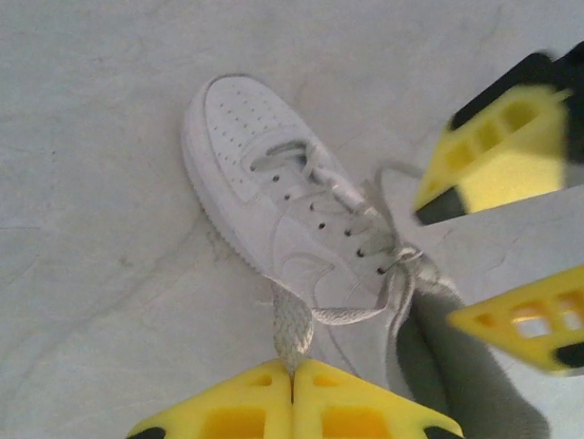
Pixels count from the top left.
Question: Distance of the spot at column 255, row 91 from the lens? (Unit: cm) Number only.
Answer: 27.1

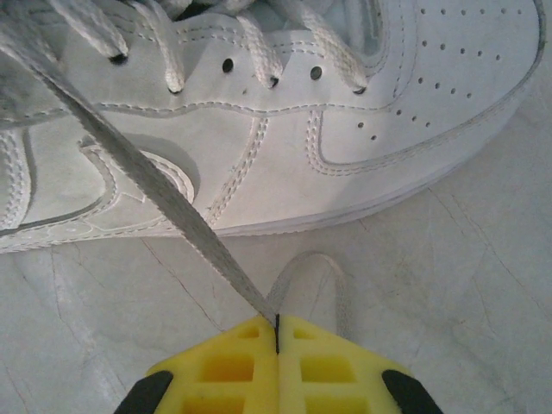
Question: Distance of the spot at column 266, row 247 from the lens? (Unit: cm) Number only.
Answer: 15.8

